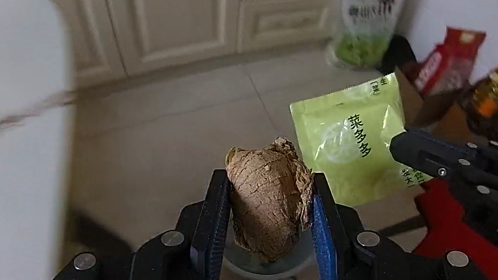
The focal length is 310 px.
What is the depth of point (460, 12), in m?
1.04
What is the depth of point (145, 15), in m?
0.86
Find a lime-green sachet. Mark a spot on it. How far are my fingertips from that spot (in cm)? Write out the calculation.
Where the fingertips would meet: at (266, 183), depth ≈ 13.1 cm
Lime-green sachet: at (345, 130), depth ≈ 20.8 cm
Forward = object depth − fingertip depth = 20.8 − 13.1 = 7.7 cm
Right of the fingertips ≈ 5.4 cm
Down from the fingertips ≈ -1.6 cm
Straight-line distance = √(forward² + right² + down²) = √(7.7² + 5.4² + (-1.6)²) = 9.5 cm
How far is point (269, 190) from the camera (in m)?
0.12
